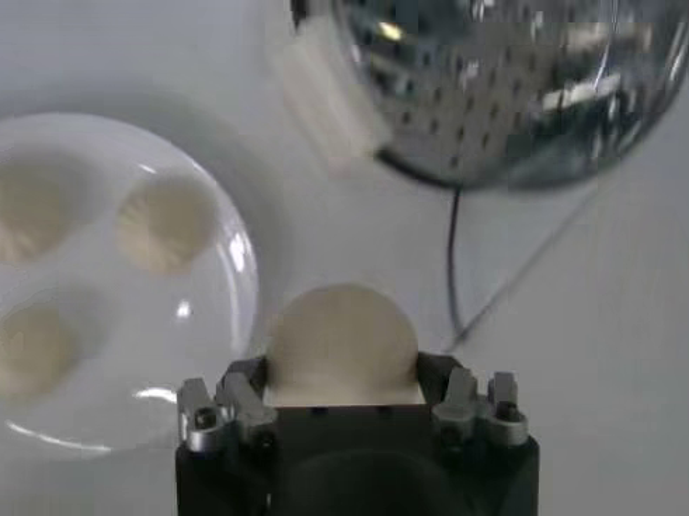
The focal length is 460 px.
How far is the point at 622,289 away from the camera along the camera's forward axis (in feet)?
2.186

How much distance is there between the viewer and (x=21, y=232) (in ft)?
1.249

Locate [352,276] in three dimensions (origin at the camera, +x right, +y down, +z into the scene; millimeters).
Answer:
(9, 22, 527)

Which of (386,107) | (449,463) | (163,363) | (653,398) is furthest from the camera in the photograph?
(653,398)

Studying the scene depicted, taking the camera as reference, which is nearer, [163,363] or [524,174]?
[524,174]

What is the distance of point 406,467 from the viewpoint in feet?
0.437

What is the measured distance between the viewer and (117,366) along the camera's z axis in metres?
0.449

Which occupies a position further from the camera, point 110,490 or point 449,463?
point 110,490

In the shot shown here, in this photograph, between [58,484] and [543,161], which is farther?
[58,484]

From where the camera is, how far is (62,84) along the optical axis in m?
0.396

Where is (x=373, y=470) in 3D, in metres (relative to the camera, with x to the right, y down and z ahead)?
(0.008, 0.061, 0.131)

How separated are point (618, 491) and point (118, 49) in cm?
91.9

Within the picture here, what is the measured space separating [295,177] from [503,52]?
0.225 meters

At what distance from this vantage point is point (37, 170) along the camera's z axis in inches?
15.36

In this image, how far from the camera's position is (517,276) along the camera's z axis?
604 mm

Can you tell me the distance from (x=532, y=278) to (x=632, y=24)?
319 mm

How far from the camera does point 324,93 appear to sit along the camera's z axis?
278 mm

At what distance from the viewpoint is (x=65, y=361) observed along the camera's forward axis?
42.8 centimetres

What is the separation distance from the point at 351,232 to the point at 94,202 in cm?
25.8

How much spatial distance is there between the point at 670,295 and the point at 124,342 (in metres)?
0.747

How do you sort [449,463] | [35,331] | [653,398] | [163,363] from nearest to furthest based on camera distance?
[449,463], [35,331], [163,363], [653,398]

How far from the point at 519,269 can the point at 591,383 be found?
223mm

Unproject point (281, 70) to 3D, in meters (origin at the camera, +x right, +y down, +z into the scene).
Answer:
(-0.037, -0.110, 0.272)
